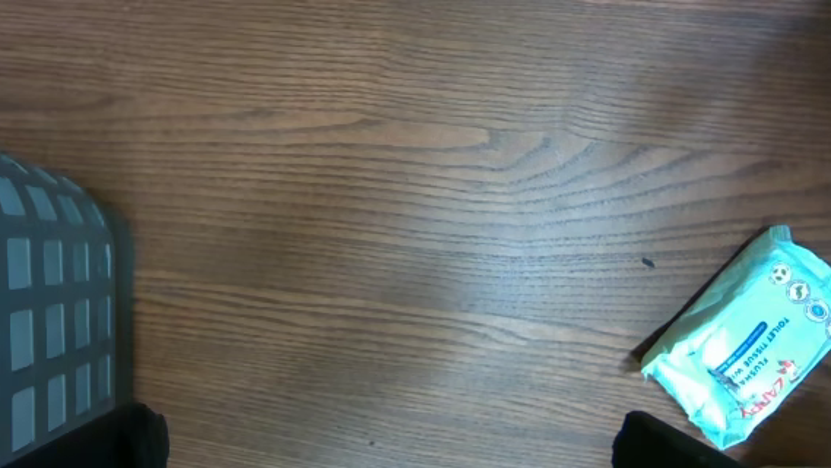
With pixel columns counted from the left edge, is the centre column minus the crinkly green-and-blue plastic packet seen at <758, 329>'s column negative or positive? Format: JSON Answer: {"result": "negative"}
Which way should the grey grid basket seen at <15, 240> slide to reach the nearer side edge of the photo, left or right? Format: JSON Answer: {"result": "left"}
